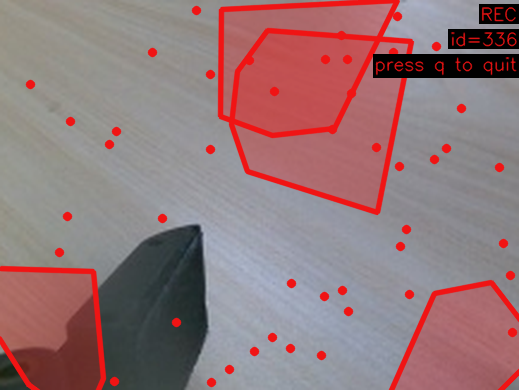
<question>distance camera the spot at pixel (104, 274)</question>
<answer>7.0 inches</answer>
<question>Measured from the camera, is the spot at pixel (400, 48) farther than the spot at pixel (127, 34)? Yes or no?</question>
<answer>no</answer>
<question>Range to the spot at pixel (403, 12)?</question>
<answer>8.7 inches</answer>
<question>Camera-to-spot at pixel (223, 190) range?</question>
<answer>7.3 inches</answer>
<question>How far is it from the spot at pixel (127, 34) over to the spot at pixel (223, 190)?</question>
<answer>4.8 inches</answer>
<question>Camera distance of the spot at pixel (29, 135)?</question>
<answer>9.3 inches</answer>
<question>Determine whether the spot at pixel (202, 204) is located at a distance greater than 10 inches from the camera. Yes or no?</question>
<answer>no</answer>
